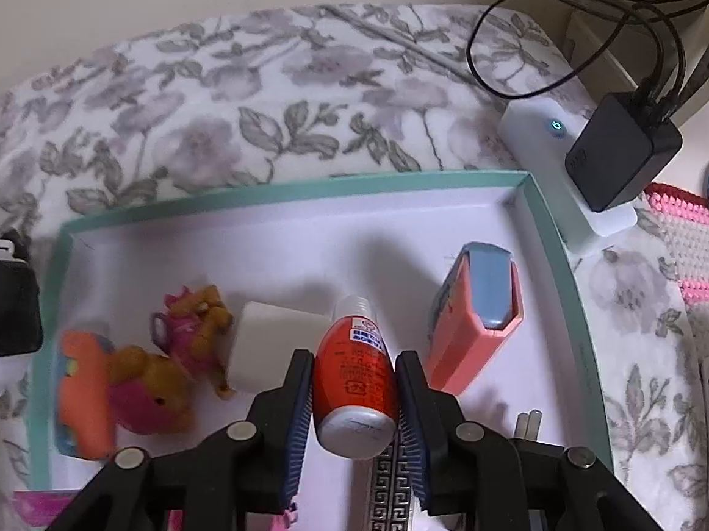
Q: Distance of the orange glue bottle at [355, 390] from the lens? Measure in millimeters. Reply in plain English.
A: The camera is separated from the orange glue bottle at [355, 390] by 101 millimeters.
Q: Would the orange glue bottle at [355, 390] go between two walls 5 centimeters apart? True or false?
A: true
